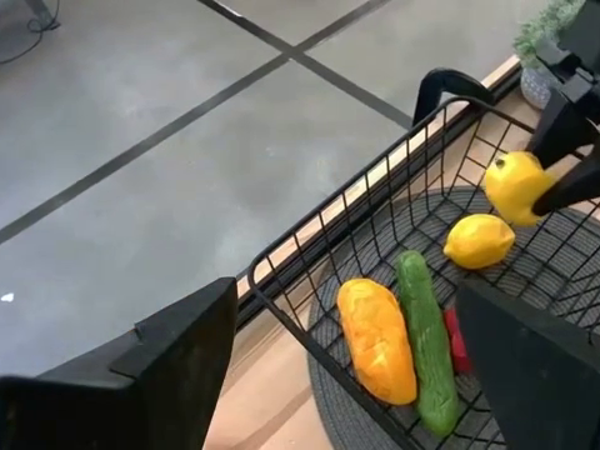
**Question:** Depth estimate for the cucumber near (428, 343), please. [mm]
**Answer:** 344mm

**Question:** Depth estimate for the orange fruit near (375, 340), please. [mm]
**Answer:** 334mm

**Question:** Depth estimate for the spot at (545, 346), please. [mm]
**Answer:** 70mm

